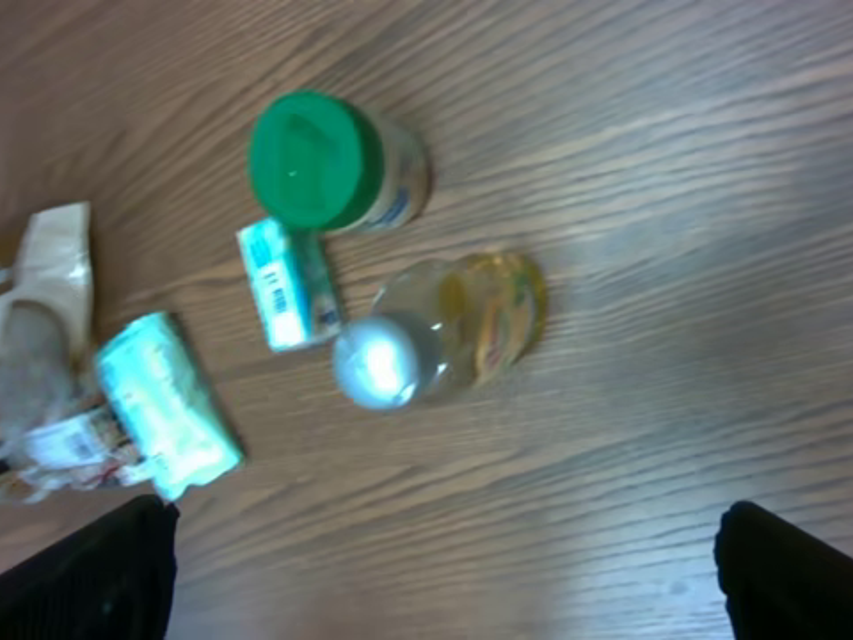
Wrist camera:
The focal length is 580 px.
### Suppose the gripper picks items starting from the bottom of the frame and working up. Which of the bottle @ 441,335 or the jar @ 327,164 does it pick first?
the bottle

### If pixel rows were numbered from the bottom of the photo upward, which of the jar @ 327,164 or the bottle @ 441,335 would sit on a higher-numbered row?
the jar

